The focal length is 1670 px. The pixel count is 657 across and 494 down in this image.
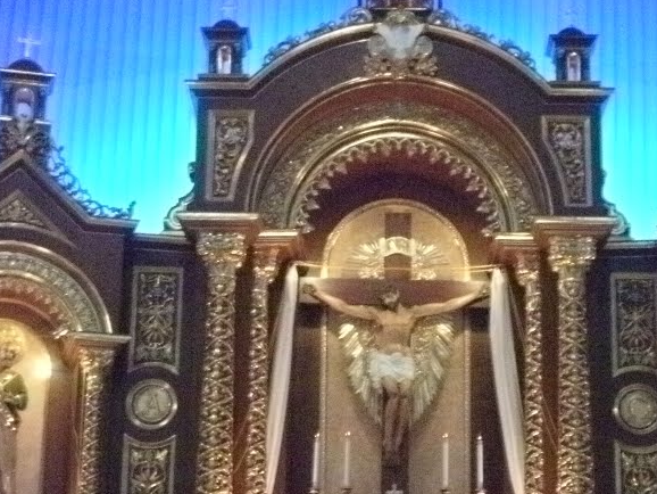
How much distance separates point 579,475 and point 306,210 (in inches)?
121

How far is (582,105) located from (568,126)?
211 mm

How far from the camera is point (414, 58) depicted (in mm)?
13700

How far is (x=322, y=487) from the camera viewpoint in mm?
13337

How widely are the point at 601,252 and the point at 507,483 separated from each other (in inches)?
79.3

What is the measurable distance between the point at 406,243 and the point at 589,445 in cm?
238

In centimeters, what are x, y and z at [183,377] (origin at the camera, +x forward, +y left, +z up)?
(1328, 115, -103)

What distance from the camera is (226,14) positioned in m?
14.8

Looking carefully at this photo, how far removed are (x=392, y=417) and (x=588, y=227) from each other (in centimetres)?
216

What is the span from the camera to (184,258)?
1358cm

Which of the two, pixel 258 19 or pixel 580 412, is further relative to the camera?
pixel 258 19

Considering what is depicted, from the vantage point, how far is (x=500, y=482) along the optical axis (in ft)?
43.9

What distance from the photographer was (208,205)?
1336cm

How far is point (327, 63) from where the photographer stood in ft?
45.2

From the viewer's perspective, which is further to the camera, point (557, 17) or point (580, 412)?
point (557, 17)

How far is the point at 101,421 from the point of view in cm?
1297

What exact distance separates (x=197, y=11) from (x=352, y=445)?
4322 mm

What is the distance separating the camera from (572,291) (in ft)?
43.1

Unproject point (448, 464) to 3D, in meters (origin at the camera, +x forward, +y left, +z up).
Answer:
(13.35, -0.96, -1.74)

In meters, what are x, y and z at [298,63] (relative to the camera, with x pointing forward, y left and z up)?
(13.78, 0.24, 1.50)
